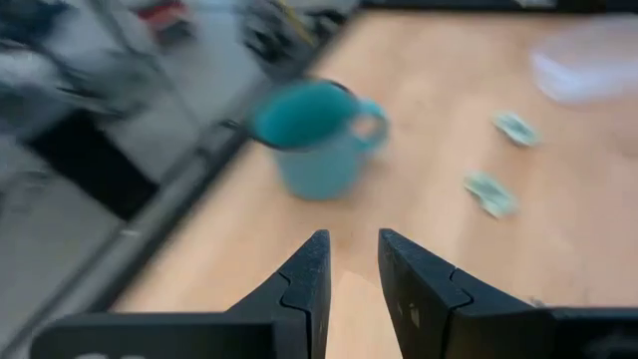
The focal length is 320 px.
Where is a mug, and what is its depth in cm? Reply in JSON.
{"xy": [304, 121], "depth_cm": 38.9}
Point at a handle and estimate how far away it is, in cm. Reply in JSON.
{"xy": [373, 141], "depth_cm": 38.8}
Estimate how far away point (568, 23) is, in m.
0.52
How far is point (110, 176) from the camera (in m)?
1.42
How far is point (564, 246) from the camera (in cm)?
29.5
